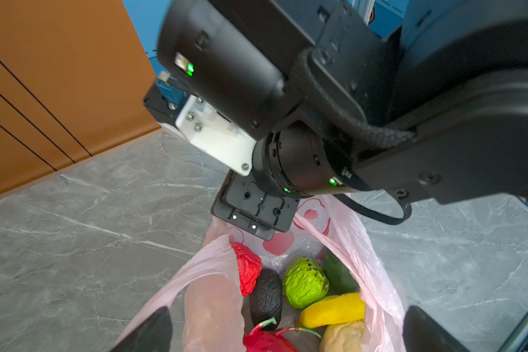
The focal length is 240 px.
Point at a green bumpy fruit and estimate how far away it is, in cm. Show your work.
Pixel: (306, 282)
Opposite edges: (284, 292), (323, 271)
Apparent size = sqrt((323 - 284)^2 + (292 - 271)^2) = 44 px
True size ≈ 6.7 cm
Depth = focal length * true size / apparent size = 240 * 6.7 / 44 = 36.5 cm
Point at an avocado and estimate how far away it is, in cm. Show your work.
Pixel: (265, 299)
Opposite edges: (249, 298), (282, 299)
Apparent size = sqrt((282 - 249)^2 + (299 - 298)^2) = 33 px
True size ≈ 5.0 cm
Depth = focal length * true size / apparent size = 240 * 5.0 / 33 = 36.4 cm
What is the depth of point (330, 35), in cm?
9.5
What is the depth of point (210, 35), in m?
0.09
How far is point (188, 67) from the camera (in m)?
0.10
